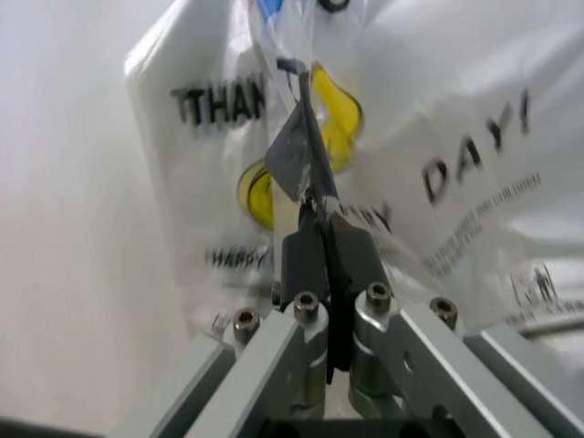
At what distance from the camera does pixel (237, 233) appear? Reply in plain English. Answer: Relative to the camera, pixel (237, 233) sits at a depth of 35.7 cm.
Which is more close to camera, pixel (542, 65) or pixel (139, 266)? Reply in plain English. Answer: Comparing pixel (542, 65) with pixel (139, 266), the nearer to the camera is pixel (542, 65).
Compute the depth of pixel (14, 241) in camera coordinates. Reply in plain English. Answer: The depth of pixel (14, 241) is 52.0 cm.
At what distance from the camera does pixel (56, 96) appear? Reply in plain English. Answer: The distance between the lens and pixel (56, 96) is 44.1 cm.
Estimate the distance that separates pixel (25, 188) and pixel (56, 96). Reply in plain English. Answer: The straight-line distance between pixel (25, 188) and pixel (56, 96) is 14.4 cm.
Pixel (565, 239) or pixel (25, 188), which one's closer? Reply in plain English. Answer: In this photo, of pixel (25, 188) and pixel (565, 239), the one closer to the camera is pixel (565, 239).
